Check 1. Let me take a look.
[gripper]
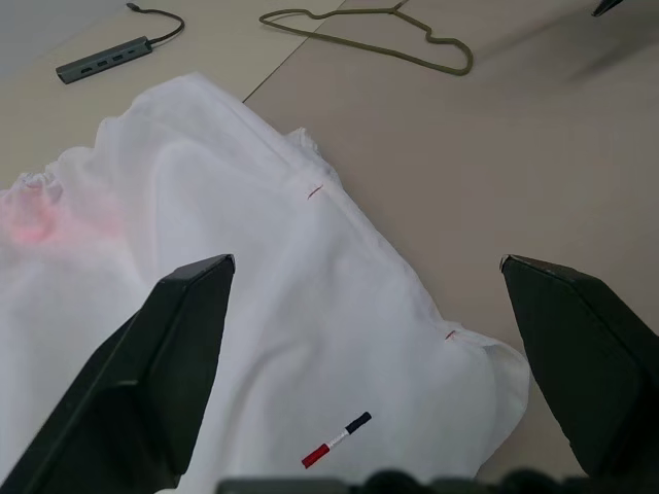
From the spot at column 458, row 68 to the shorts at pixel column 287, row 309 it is 273 millimetres.
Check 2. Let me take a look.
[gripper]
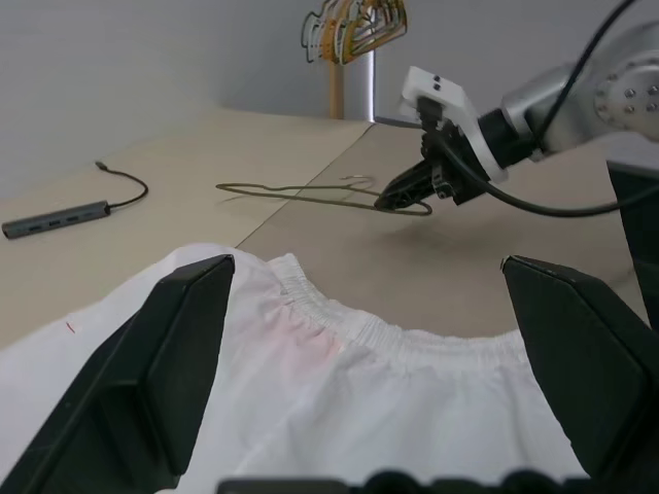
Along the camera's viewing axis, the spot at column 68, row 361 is 292 millimetres out.
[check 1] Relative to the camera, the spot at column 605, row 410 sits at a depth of 66 millimetres.
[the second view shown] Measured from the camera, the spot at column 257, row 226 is 464 millimetres away.
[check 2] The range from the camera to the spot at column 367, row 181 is 551 millimetres.
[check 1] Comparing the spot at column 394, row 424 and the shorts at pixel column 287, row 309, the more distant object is the shorts at pixel column 287, row 309.
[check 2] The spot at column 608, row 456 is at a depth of 66 millimetres.
